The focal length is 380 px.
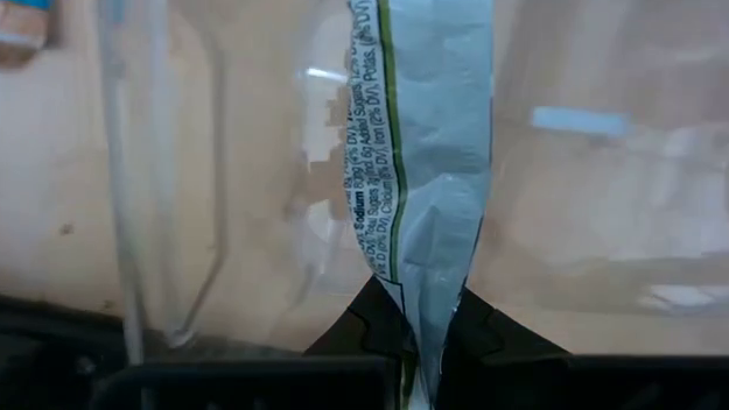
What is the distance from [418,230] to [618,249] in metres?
0.165

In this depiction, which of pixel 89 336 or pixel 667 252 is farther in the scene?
pixel 667 252

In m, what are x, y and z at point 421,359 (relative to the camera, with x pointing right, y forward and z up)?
(0.012, 0.080, -0.033)

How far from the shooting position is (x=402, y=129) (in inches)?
3.23

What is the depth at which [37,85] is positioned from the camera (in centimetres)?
17.2

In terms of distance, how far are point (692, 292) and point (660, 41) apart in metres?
0.133

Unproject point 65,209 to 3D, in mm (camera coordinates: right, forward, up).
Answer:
(-148, 187, -2)

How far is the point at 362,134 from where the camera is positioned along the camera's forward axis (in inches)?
3.33

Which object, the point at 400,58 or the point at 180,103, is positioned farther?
the point at 180,103

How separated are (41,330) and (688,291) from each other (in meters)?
0.312

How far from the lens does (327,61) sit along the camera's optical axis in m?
0.169

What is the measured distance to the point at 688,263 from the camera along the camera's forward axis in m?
0.195

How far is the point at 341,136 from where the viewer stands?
17.8cm

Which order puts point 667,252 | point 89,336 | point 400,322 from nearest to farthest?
point 400,322, point 89,336, point 667,252

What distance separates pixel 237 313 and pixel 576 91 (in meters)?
0.202

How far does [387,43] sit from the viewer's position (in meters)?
0.082

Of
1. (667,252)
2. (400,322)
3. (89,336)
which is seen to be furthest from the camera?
(667,252)

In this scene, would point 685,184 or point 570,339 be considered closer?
point 685,184

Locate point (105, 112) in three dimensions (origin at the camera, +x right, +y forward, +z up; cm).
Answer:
(-12.0, 17.6, 4.3)

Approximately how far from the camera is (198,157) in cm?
18.1

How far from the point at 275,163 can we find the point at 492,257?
0.390 ft

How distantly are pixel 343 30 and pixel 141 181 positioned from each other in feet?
0.394

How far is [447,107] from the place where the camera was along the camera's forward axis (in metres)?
0.081
